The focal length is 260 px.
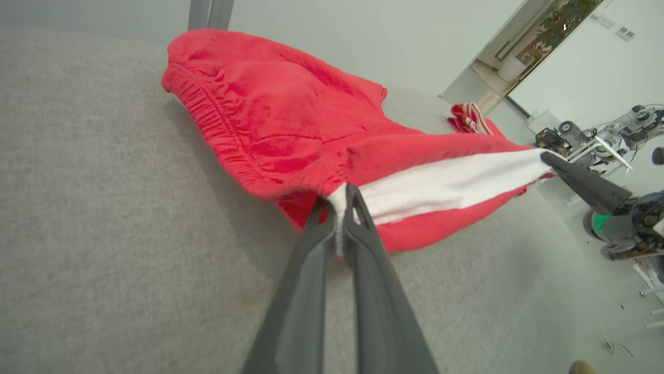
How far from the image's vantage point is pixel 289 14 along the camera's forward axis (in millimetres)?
563

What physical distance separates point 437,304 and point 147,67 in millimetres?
305

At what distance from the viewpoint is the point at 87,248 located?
0.369 feet

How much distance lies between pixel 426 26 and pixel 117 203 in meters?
0.903

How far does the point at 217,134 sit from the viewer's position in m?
0.154

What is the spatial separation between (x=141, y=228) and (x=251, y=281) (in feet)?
0.209

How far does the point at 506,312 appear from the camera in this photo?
225 millimetres

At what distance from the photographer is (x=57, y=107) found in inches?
5.83

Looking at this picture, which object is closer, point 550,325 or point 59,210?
point 59,210

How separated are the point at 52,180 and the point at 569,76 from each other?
4.145 metres

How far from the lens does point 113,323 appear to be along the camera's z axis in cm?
10.1

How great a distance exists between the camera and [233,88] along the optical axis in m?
0.170

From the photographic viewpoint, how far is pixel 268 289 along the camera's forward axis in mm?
139

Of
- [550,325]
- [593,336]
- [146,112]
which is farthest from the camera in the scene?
[593,336]

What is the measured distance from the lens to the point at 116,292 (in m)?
0.108

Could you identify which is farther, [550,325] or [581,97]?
[581,97]

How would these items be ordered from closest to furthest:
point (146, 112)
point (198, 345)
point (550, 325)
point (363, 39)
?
point (198, 345) < point (146, 112) < point (550, 325) < point (363, 39)

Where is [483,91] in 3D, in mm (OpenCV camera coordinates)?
(1869, -1070, 3072)

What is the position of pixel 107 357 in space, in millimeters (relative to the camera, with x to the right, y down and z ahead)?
(-90, 72, 94)

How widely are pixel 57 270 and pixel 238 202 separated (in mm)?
88

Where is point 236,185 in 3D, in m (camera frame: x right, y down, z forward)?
(-0.064, 0.005, 0.170)

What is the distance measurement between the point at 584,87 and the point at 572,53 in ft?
1.498

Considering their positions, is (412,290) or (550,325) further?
(550,325)
